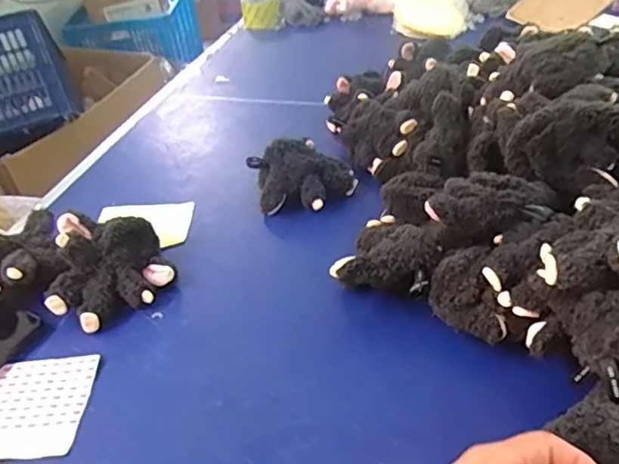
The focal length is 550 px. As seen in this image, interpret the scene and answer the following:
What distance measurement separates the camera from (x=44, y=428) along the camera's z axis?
1.619 ft

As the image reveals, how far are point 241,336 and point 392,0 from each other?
93.3cm

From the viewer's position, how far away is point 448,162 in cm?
63.6

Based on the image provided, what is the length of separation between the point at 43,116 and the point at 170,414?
1208mm

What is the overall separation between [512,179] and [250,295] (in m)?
0.292

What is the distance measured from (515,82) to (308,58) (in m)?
0.621

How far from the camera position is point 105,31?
6.562ft

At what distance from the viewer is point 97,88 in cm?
185.6

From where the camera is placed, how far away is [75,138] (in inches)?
59.81

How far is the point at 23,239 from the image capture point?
25.17 inches

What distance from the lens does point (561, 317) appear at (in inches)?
17.18

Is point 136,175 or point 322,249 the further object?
point 136,175

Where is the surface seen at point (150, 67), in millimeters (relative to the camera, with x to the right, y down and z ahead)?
(-494, -513, 1742)

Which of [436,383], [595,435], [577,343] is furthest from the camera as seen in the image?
[436,383]

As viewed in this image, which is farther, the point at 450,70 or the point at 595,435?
the point at 450,70

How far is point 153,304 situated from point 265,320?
0.401ft

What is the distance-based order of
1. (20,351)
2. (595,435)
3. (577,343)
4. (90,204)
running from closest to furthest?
(595,435)
(577,343)
(20,351)
(90,204)

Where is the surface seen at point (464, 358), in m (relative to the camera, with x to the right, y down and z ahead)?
(0.138, 0.112, 0.489)

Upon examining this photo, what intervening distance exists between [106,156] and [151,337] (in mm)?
385

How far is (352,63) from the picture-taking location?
1157 mm

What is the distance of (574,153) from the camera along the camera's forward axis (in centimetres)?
54.4

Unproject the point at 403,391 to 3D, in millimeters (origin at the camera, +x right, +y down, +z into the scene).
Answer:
(82, 138, 480)

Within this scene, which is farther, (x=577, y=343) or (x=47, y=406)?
(x=47, y=406)
